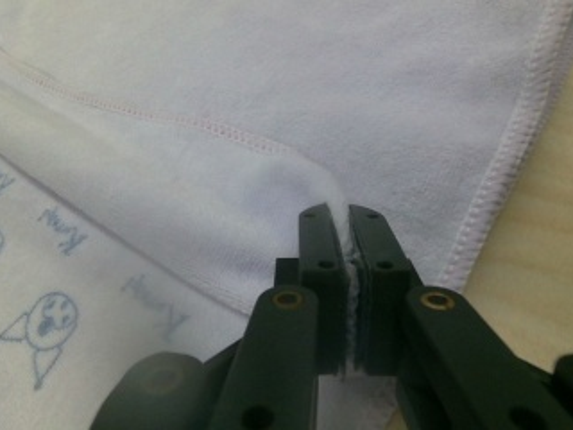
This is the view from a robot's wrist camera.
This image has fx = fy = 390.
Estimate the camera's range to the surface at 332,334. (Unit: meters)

Depth: 0.078 meters.

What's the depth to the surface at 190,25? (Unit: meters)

Roughly 0.182 meters from the viewpoint.

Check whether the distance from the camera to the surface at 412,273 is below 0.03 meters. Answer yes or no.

no

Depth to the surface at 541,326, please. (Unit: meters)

Depth: 0.091 meters.

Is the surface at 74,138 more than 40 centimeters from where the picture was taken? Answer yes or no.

no

